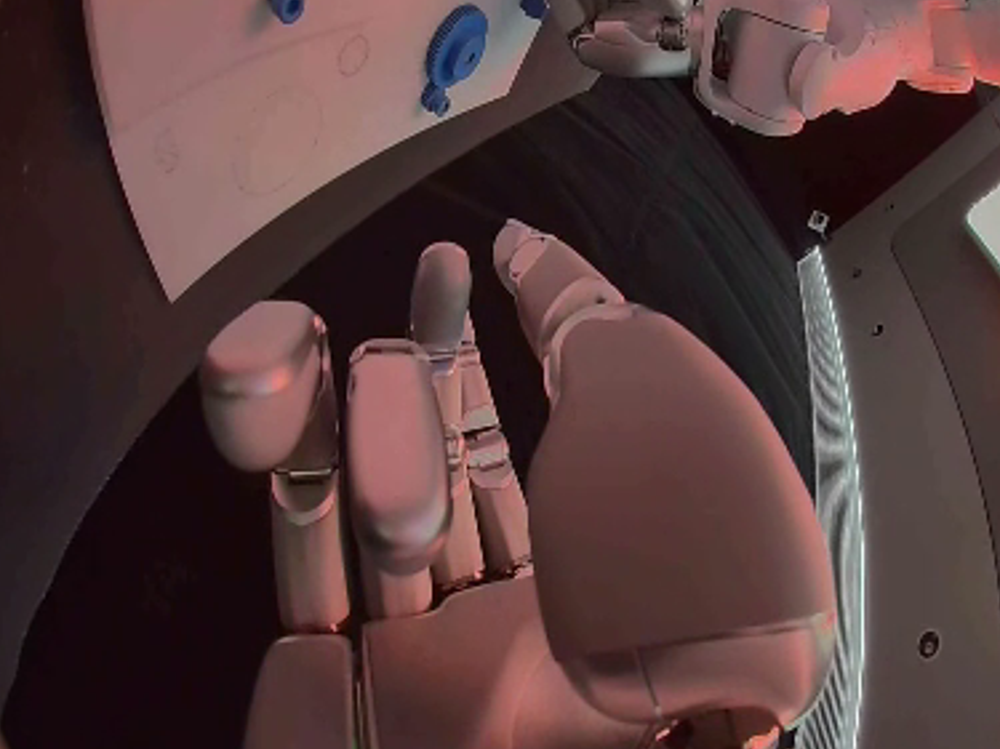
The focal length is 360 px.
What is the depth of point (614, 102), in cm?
156.0
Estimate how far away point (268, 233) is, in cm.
21.5
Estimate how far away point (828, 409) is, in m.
1.463
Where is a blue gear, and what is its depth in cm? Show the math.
Position in the image: (460, 46)
Edges: (457, 9), (457, 81)
Size in pixels = 81 − 9 = 72 px
True size ≈ 4.6 cm
Depth = focal length × true size / size in pixels = 360 × 4.6 / 72 = 23.0 cm
